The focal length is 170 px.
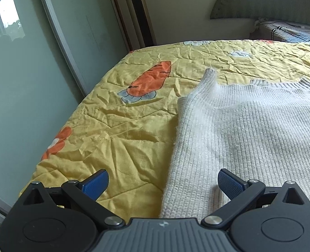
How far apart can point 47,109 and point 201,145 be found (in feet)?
2.327

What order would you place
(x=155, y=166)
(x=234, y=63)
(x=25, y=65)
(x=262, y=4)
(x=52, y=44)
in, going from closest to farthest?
(x=155, y=166), (x=234, y=63), (x=25, y=65), (x=52, y=44), (x=262, y=4)

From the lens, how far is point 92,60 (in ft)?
3.010

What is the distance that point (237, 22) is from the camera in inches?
41.89

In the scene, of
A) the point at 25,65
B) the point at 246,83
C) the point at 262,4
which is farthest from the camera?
the point at 262,4

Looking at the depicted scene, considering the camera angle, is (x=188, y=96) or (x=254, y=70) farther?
(x=254, y=70)

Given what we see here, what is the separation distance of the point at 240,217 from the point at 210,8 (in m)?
1.434

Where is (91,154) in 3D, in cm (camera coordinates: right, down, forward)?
(-10.2, 4.4, 25.5)

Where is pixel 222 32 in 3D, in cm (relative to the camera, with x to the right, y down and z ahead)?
(54.4, -76.6, 115.9)

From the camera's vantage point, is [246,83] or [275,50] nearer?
[246,83]

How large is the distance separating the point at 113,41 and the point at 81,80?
531 mm

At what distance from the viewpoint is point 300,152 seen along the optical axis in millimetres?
142

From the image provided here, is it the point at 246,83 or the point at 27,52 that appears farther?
the point at 27,52

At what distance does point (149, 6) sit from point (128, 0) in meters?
0.219

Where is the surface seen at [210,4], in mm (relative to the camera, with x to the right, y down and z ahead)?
(418, -956, 1022)

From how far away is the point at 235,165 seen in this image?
162 millimetres

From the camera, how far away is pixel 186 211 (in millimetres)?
124

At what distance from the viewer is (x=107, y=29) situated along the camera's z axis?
106.4 cm

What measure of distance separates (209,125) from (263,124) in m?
0.073

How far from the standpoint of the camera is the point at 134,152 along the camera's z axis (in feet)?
0.796

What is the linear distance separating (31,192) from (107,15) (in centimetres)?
134.2

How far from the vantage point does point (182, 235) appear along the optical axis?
0.052 meters

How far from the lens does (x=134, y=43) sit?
4.410ft
